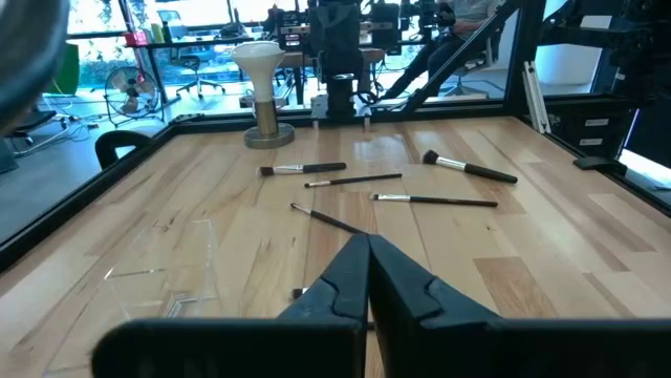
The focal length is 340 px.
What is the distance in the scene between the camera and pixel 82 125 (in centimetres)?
372.7

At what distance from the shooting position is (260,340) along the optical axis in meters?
0.036

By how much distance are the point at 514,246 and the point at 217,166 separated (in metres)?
0.467

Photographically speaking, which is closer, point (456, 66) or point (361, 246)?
point (361, 246)

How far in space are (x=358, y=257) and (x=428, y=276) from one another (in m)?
0.019

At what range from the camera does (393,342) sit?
2.95 inches

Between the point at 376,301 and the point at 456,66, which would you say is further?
the point at 456,66

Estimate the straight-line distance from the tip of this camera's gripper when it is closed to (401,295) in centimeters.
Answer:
4.1

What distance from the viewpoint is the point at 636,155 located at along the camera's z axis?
0.741 m

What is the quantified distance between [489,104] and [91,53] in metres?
4.598

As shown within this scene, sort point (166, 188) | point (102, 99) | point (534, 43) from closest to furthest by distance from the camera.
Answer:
point (166, 188), point (534, 43), point (102, 99)

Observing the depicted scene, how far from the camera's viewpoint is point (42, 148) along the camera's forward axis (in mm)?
3330

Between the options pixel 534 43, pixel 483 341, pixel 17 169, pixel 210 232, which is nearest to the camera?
pixel 483 341

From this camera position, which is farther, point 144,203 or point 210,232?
point 144,203

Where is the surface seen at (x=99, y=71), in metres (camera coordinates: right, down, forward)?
(-2.767, -1.393, 3.893)

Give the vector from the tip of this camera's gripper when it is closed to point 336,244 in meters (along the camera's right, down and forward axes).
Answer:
(-0.012, 0.038, 0.266)

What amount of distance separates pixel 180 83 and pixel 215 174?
4.040 m

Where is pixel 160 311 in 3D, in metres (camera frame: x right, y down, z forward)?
(-0.160, 0.108, 0.305)

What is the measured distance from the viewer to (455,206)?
0.427m

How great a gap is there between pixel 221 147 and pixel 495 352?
680 millimetres

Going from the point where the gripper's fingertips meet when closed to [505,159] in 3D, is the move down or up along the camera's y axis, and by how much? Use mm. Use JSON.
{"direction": "up", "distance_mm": 72}

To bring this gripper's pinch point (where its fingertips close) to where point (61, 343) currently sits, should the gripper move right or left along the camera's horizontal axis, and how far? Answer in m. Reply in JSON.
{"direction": "left", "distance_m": 0.241}

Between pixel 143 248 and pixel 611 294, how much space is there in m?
0.473

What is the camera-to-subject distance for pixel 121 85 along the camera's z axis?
3711mm

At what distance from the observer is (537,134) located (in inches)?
24.35

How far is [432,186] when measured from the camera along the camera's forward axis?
1.554 feet

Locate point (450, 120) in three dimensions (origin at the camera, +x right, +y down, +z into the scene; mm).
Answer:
(239, -153, 721)
